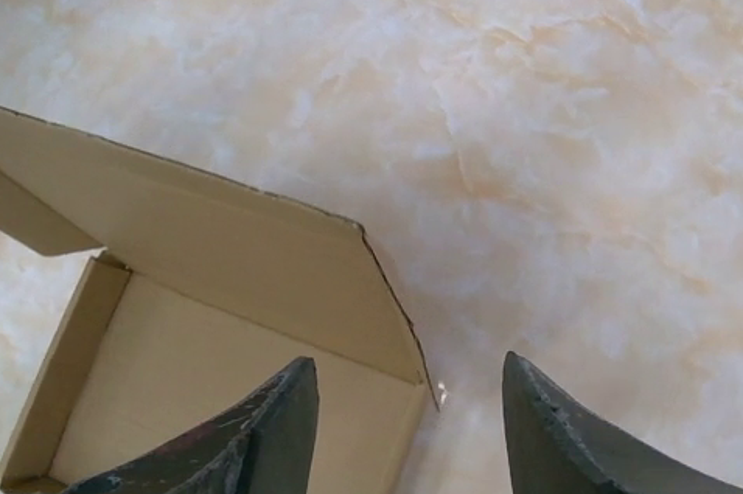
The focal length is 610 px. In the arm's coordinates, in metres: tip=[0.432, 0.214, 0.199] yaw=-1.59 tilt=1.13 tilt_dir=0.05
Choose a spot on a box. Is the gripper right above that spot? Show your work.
Box: pixel (216, 252)
Where the gripper would land: (462, 411)
Offset right in the image ~ -0.084 m
Offset up in the image ~ 0.053 m
Image right, in the arm's axes = (cos(yaw), sin(yaw)) = (cos(-1.59), sin(-1.59)) = (-0.019, -1.000)
Image up, in the arm's axes = (-sin(yaw), cos(yaw)) = (1.000, -0.019)
Move = offset right * image right + offset up * image up = -0.084 * (-0.019, -1.000) + 0.053 * (1.000, -0.019) = (0.055, 0.083) m
Target = tip + move = (0.432, 0.214) + (0.055, 0.083) = (0.487, 0.297) m
Distance to move = sqrt(0.055**2 + 0.083**2) = 0.100 m
Lined up (within 0.02 m)? 0.100 >= 0.02, so no
